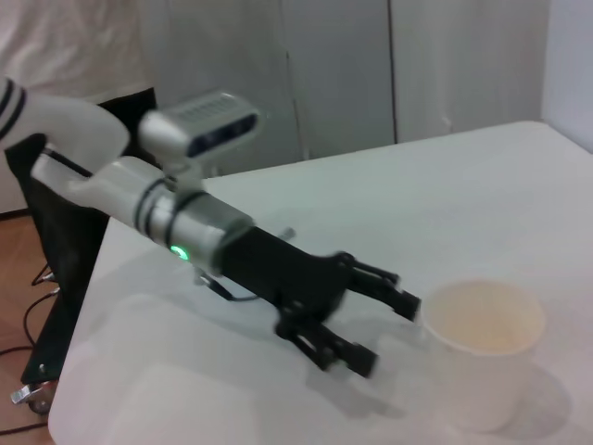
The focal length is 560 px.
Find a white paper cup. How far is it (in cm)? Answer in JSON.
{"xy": [485, 326], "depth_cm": 37.0}
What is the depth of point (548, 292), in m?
0.496
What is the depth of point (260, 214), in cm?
66.2
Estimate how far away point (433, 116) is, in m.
1.317
